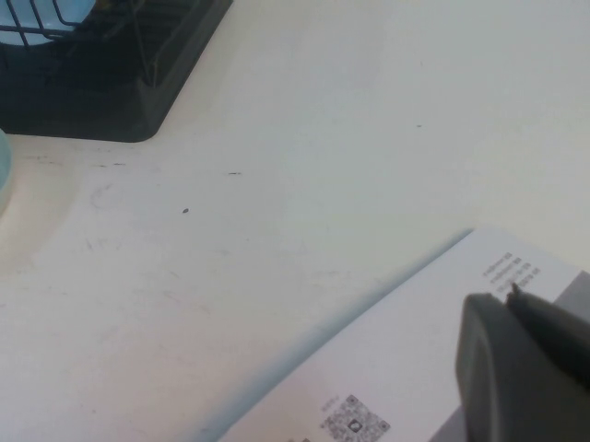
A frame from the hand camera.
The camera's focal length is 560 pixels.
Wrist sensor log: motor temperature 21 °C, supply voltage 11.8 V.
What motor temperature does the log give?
21 °C
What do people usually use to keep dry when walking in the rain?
An umbrella or raincoat
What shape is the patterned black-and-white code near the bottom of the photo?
The code is square.
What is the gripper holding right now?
The gripper doesn't appear to be holding anything.
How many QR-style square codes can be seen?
One
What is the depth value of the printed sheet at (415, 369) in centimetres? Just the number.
24.7
